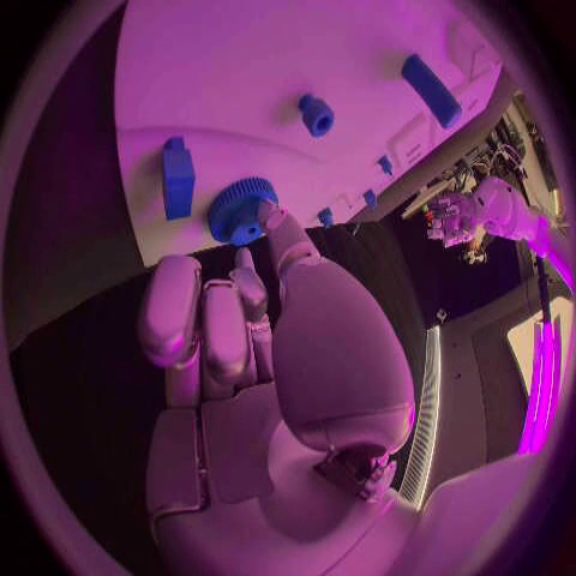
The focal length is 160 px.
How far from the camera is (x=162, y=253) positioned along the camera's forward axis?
0.11 metres

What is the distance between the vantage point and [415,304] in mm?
1952

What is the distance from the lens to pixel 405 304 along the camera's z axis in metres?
1.55

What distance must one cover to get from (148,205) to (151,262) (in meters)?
0.06

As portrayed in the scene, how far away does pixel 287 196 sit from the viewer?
0.480 feet

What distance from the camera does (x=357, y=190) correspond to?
8.48 inches

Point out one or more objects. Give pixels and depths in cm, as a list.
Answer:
- blue block [178,177]: 4.9 cm

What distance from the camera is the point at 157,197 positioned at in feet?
0.23

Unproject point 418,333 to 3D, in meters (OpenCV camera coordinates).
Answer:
(1.823, 0.494, 1.725)

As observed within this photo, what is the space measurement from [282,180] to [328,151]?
0.04m

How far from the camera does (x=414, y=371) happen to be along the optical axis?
1.34 meters

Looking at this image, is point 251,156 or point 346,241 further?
point 346,241

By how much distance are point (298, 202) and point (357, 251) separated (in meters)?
1.05

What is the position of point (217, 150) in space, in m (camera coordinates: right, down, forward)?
(-0.034, -0.056, 0.067)

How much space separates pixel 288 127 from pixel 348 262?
38.33 inches

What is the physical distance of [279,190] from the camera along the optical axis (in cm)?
13.1

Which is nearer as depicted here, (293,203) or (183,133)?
(183,133)

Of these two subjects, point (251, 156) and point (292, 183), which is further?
point (292, 183)
